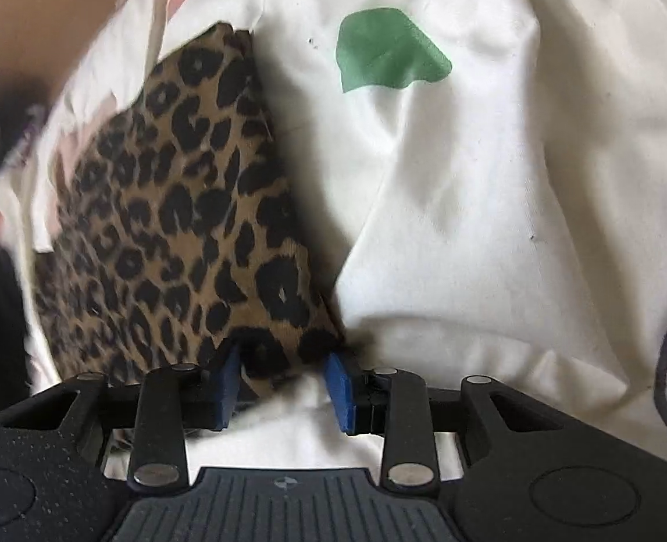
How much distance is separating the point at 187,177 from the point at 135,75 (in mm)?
182

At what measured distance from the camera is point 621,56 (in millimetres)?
93

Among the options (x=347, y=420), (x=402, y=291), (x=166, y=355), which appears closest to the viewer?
(x=347, y=420)

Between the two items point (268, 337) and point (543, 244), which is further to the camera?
point (268, 337)

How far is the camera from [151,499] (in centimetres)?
5.1

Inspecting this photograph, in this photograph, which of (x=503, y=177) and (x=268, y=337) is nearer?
(x=503, y=177)

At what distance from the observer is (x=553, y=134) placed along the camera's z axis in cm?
10.7

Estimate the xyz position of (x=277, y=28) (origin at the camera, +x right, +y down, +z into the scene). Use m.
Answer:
(-0.025, -0.119, 0.189)

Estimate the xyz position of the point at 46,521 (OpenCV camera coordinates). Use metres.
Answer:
(-0.037, 0.034, 0.042)

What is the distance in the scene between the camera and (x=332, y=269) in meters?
0.156

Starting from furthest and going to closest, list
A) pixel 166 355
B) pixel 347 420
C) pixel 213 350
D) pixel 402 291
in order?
pixel 166 355 → pixel 213 350 → pixel 402 291 → pixel 347 420

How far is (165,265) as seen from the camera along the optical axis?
191mm

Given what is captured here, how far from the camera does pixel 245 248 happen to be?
6.28 inches

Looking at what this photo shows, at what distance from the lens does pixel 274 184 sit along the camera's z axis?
16.1 cm

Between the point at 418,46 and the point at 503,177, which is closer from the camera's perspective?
the point at 503,177

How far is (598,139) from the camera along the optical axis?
0.328 feet

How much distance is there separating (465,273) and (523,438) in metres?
0.059

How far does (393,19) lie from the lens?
0.142 m

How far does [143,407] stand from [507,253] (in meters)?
0.093

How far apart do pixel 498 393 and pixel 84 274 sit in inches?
9.90

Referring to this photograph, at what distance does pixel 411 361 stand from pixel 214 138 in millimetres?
123

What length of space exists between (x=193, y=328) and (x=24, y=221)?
47.5 centimetres

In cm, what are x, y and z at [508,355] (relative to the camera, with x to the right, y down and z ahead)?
(4.9, 2.4, 11.3)
